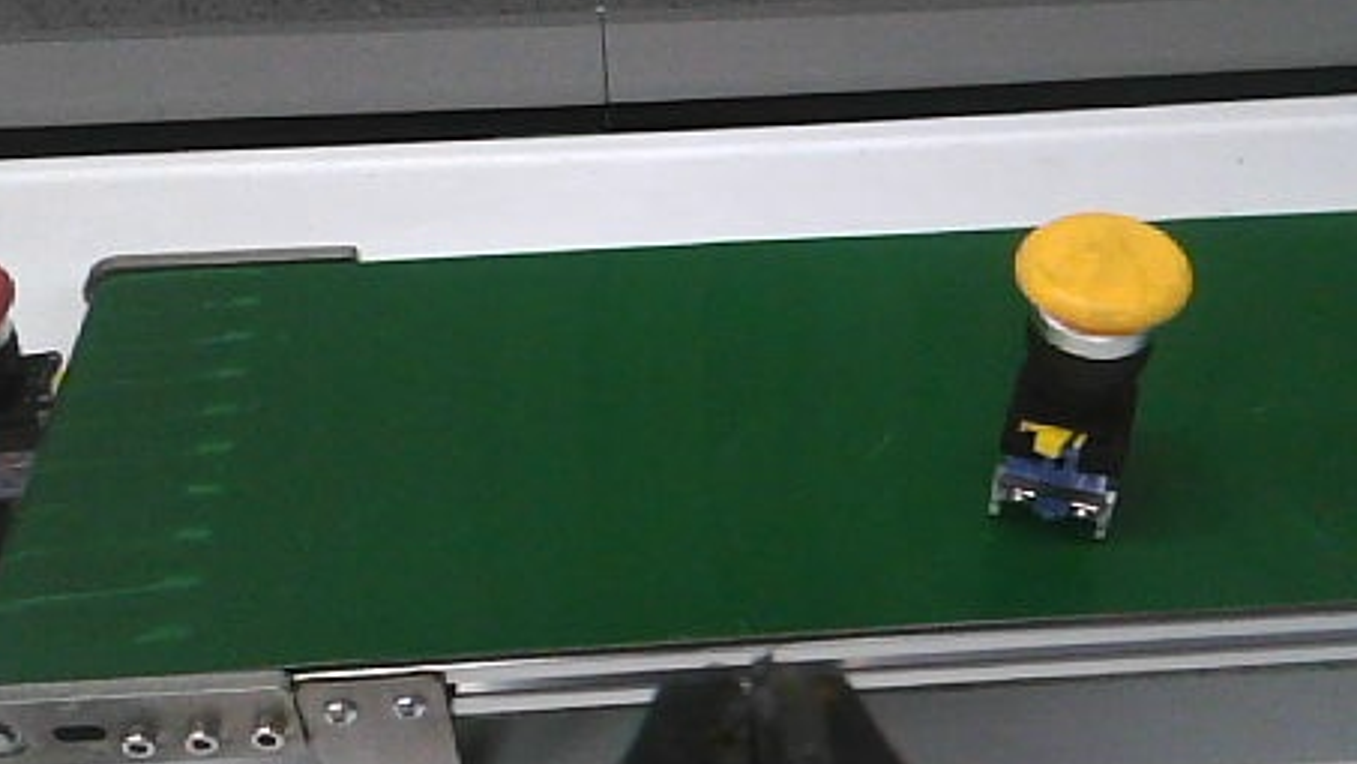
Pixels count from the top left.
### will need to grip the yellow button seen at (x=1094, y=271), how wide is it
~3.7 cm

